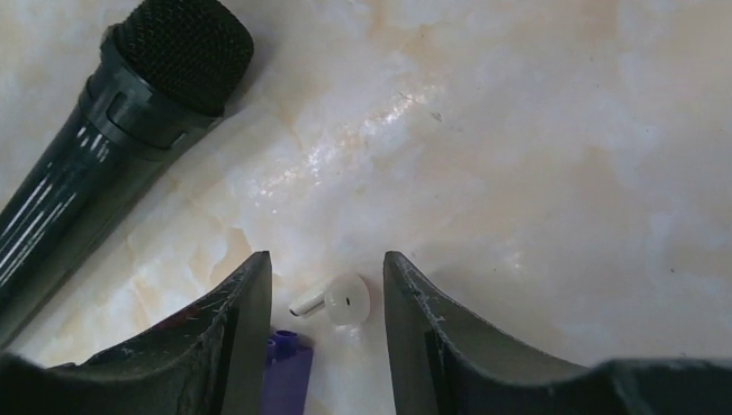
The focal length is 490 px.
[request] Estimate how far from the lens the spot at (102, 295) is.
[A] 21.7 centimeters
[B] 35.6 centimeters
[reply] A
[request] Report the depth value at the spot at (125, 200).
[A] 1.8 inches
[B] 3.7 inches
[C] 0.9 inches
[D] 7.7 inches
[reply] D
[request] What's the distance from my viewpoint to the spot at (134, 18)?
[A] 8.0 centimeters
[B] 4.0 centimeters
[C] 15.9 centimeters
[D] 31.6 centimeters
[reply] C
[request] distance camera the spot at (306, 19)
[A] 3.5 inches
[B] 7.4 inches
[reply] B
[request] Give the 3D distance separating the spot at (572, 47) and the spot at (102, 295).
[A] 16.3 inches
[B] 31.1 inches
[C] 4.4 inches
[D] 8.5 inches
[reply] D
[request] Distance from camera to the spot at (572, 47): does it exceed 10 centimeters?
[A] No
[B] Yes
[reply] B
